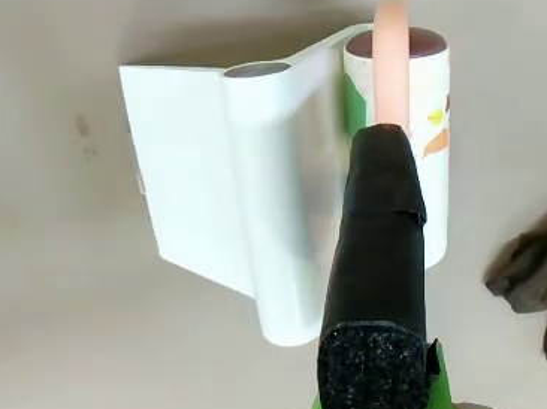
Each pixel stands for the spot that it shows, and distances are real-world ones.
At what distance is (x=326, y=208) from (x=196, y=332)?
14.7 centimetres

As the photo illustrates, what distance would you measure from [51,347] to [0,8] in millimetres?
193

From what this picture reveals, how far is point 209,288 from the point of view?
0.999 feet

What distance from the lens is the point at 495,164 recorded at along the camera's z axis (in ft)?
1.00

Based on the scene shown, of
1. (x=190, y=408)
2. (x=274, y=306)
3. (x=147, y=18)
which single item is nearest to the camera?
(x=274, y=306)

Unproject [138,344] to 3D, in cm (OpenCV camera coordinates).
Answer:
(-8.3, 8.2, 31.1)

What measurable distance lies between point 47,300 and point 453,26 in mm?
271

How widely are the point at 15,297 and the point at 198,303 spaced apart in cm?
10.8

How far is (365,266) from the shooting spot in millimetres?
108

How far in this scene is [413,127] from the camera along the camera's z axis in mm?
193

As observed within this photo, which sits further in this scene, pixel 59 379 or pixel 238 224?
pixel 59 379

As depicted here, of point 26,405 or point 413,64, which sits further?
point 26,405

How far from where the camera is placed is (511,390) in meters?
0.39

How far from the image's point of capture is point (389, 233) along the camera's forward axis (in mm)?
117

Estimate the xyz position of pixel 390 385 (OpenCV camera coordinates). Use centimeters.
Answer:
(2.2, 3.4, 9.7)

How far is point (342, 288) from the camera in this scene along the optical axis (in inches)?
4.13

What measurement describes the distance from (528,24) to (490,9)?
0.03 metres

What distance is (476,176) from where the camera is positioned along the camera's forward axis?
307 millimetres

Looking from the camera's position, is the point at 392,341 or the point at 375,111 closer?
the point at 392,341

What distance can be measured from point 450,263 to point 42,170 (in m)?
0.25

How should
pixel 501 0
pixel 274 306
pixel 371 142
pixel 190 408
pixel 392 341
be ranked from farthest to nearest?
1. pixel 190 408
2. pixel 501 0
3. pixel 274 306
4. pixel 371 142
5. pixel 392 341

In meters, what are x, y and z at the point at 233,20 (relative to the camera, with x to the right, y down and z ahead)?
(-0.020, -0.089, 0.250)

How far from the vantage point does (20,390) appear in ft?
1.01
